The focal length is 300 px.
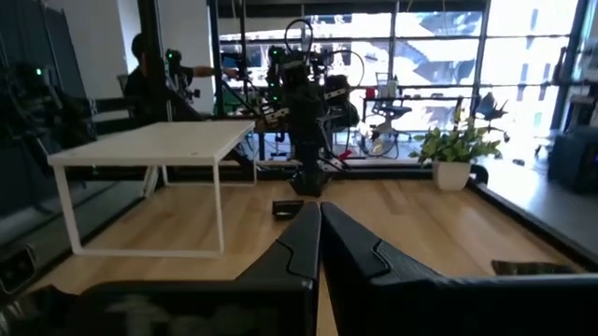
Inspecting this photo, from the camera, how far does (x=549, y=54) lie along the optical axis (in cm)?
418.3

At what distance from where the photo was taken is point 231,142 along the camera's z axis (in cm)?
48.4

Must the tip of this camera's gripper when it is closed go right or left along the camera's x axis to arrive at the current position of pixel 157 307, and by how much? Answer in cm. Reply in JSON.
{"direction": "left", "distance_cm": 2.6}

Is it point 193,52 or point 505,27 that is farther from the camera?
point 505,27

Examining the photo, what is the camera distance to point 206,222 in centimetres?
55.3

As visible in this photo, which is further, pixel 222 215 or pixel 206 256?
pixel 222 215

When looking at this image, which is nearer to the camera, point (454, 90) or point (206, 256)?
point (206, 256)

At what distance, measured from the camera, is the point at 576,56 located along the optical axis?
3746 millimetres

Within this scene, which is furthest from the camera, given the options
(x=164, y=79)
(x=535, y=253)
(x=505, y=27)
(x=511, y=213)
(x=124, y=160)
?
(x=505, y=27)

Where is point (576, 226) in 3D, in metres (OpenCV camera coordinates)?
(2.082, 0.453, 2.238)

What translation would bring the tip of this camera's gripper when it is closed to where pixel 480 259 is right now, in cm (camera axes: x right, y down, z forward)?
(24.9, 11.4, 31.8)

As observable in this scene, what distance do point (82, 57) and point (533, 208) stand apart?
15.764 ft

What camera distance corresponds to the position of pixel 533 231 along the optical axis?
19.39 inches

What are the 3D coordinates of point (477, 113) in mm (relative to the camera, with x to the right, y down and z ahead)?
(2707, -784, 4523)

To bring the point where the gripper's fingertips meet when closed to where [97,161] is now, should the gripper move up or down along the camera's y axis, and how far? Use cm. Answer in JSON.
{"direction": "up", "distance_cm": 2.5}

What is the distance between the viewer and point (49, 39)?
277.0 centimetres

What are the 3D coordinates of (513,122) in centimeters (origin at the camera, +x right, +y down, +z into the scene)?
(317.0, -63.0, 441.4)

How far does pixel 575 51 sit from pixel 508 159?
5.119ft

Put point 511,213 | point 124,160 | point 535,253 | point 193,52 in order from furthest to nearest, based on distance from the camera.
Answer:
point 193,52 → point 511,213 → point 535,253 → point 124,160

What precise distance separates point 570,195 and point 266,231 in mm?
3420

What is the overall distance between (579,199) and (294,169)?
318.5cm

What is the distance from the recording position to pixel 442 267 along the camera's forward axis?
412 millimetres

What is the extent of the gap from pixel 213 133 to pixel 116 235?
0.786 feet

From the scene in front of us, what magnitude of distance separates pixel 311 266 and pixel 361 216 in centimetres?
52.5

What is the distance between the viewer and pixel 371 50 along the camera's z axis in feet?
14.911

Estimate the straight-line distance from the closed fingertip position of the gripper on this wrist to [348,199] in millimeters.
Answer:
548

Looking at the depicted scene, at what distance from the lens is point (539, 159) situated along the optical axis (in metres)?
3.746
